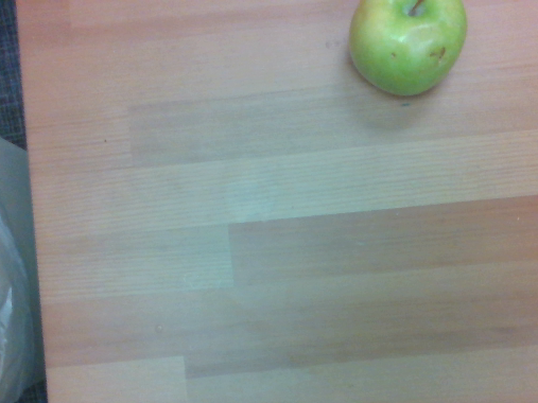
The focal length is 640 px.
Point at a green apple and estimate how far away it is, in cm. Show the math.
Pixel: (405, 42)
Edge pixels: (349, 47), (462, 47)
Apparent span = 462 - 349 = 113 px
True span: about 6.6 cm
Distance = focal length * true span / apparent span = 640 * 6.6 / 113 = 37.4 cm
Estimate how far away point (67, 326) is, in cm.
42.3
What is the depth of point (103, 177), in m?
0.427
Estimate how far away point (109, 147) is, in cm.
42.8
